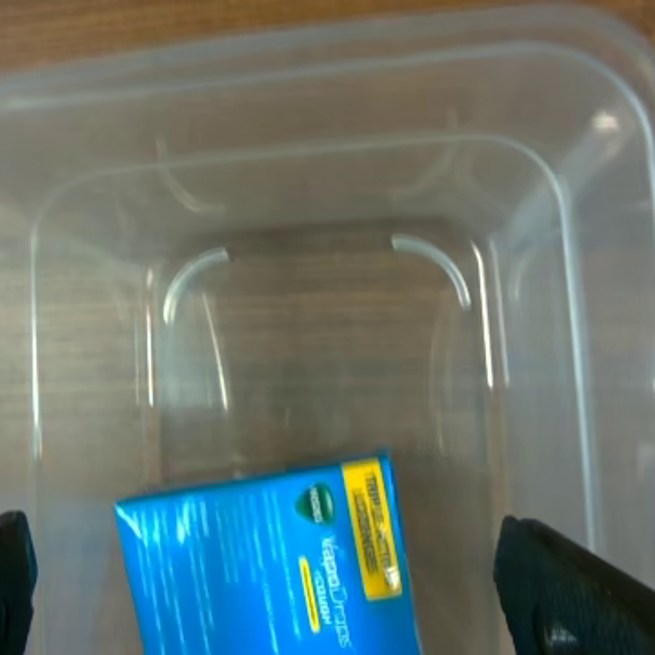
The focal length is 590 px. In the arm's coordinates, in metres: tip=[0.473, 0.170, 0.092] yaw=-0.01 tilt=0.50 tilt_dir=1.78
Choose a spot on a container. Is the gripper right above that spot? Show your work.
Container: at (304, 246)
Going straight down, the gripper lands at: (318, 445)
Offset right in the picture ≈ -0.005 m
Offset up in the picture ≈ 0.068 m
Picture right, in the arm's axes = (cos(yaw), sin(yaw)) = (cos(-0.01), sin(-0.01)) = (1.000, -0.010)
Picture up, in the arm's axes = (-sin(yaw), cos(yaw)) = (0.010, 1.000)
Move = offset right × picture right + offset up × picture up = -0.005 × (1.000, -0.010) + 0.068 × (0.010, 1.000) = (-0.004, 0.068) m
Target = tip + move = (0.473, 0.170) + (-0.004, 0.068) = (0.469, 0.238) m
Length of the move = √((-0.004)² + 0.068²) = 0.068 m
Lined up (within 0.02 m)? 0.068 ≥ 0.02, so no
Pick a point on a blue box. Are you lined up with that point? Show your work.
Blue box: at (268, 555)
Going straight down, the gripper lands at: (318, 445)
Offset right in the picture ≈ -0.011 m
Offset up in the picture ≈ -0.024 m
Picture right, in the arm's axes = (cos(yaw), sin(yaw)) = (cos(-0.01), sin(-0.01)) = (1.000, -0.010)
Picture up, in the arm's axes = (-sin(yaw), cos(yaw)) = (0.010, 1.000)
Move = offset right × picture right + offset up × picture up = -0.011 × (1.000, -0.010) + (-0.024) × (0.010, 1.000) = (-0.011, -0.024) m
Target = tip + move = (0.473, 0.170) + (-0.011, -0.024) = (0.462, 0.146) m
Length of the move = √((-0.011)² + (-0.024)²) = 0.026 m
Lined up (within 0.02 m)? 0.026 ≥ 0.02, so no
